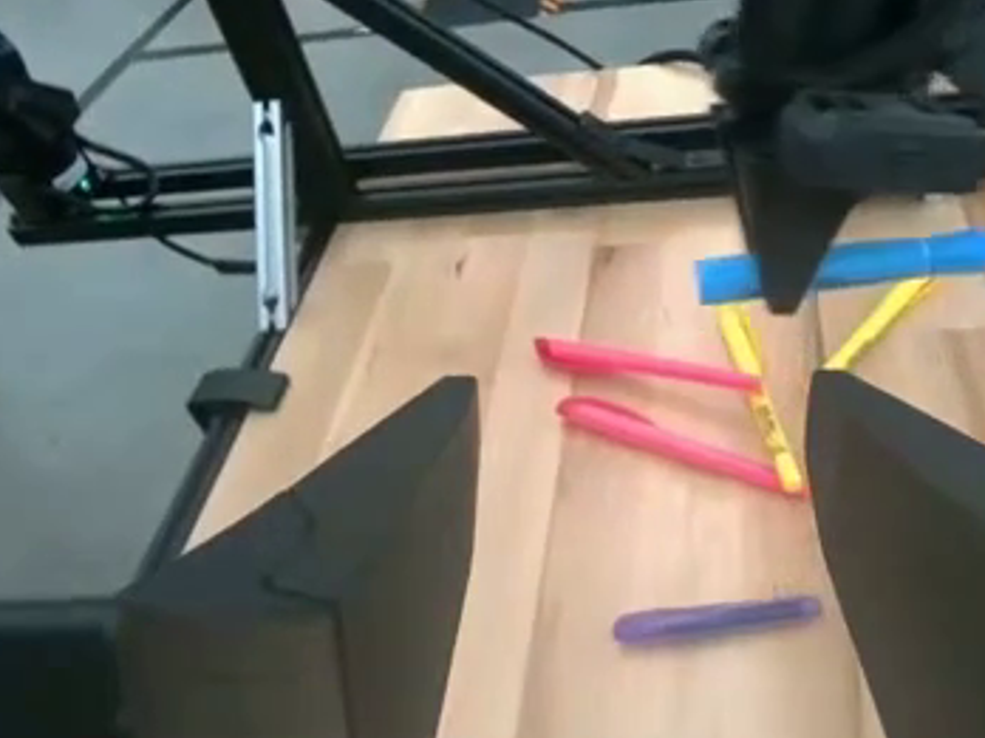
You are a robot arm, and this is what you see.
fingers to the yellow marker @ [734, 323] how far
(Unit: millimetres)
=> roughly 414 mm
What planar move lines the claw up with the purple marker @ [728, 617], no forward motion? (Unit: millimetres)
=> right by 62 mm / down by 229 mm
What is the remaining forward travel for the fingers to reach the purple marker @ [728, 617]? (Unit: millimetres)
=> roughly 218 mm
